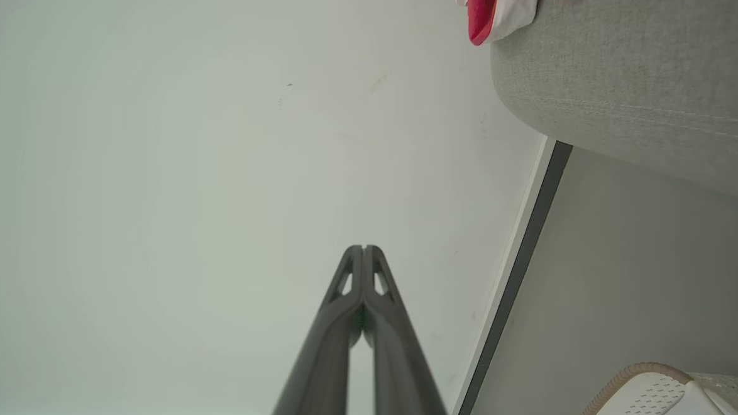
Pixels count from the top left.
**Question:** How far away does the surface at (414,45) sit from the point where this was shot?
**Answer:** Estimated at 575 mm.

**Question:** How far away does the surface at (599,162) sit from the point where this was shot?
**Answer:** Estimated at 595 mm.

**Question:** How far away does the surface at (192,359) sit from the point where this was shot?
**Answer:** Estimated at 793 mm.

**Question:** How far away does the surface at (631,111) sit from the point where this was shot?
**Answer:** Estimated at 192 mm.

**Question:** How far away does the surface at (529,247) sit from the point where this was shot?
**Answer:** Estimated at 752 mm.

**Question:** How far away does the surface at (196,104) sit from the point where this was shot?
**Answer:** Estimated at 576 mm.

